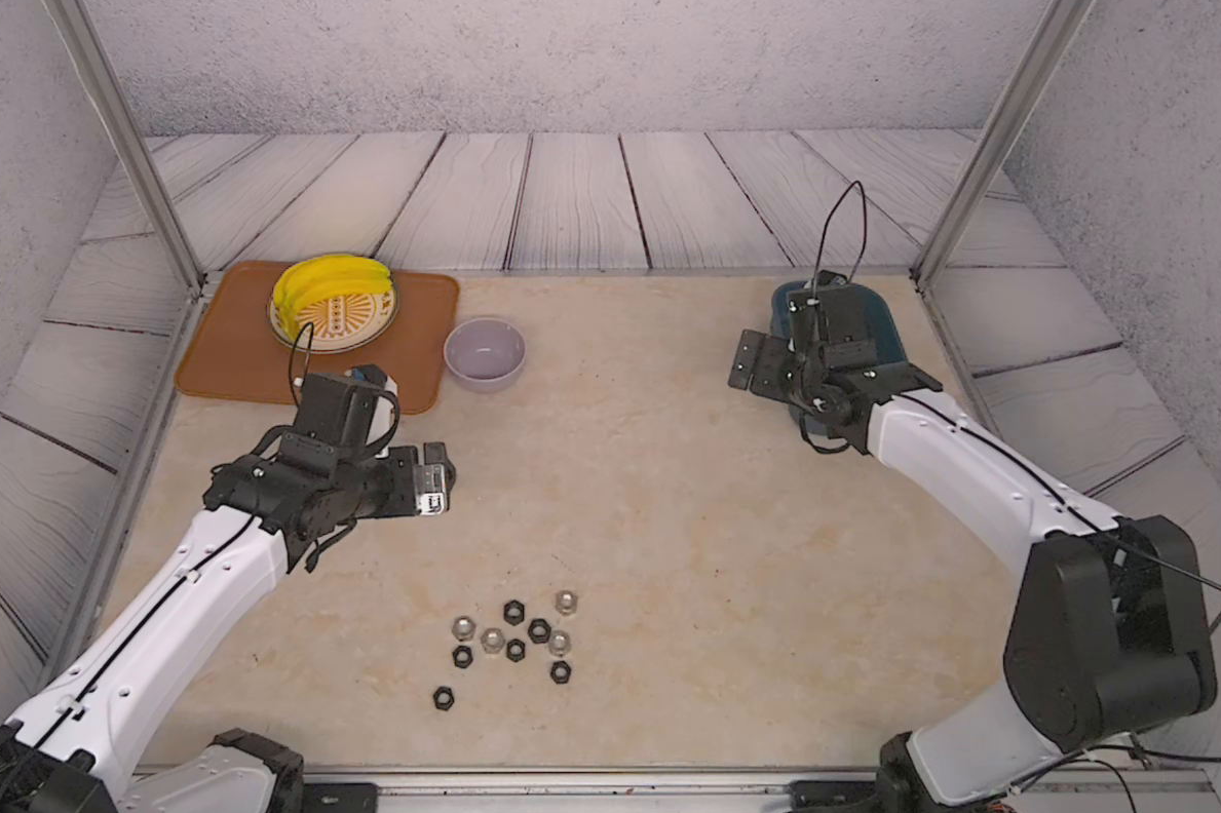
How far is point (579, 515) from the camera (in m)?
0.974
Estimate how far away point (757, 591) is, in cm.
90.2
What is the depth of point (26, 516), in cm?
85.9
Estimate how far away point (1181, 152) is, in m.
0.791
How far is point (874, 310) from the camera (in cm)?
111.6
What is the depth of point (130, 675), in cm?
44.4
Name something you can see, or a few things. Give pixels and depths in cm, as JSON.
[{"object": "yellow banana bunch", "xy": [300, 282], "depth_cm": 115.1}, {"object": "lilac plastic bowl", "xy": [482, 354], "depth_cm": 109.0}]
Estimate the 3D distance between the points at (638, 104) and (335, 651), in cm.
77.5
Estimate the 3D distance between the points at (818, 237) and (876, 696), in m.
0.673
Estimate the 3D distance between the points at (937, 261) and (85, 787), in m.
1.256
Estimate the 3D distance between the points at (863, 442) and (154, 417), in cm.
93.6
